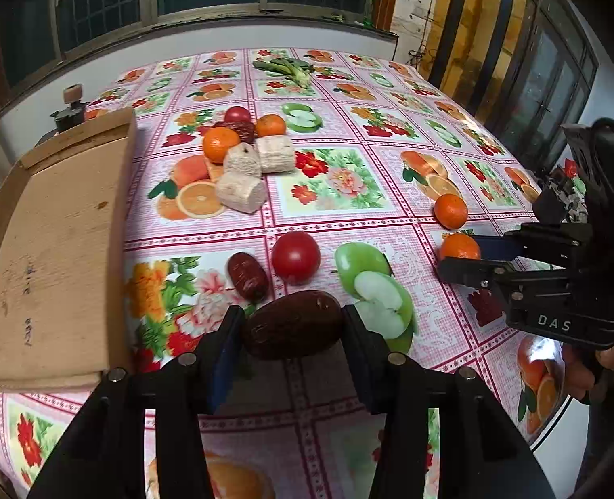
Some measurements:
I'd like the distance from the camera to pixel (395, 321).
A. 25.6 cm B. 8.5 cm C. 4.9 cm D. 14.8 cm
D. 14.8 cm
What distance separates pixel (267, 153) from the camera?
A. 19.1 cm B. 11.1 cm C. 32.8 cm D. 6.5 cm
A. 19.1 cm
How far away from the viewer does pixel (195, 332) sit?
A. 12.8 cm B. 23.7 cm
A. 12.8 cm
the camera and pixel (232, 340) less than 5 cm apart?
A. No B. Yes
A. No
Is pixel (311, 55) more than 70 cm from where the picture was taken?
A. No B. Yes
A. No
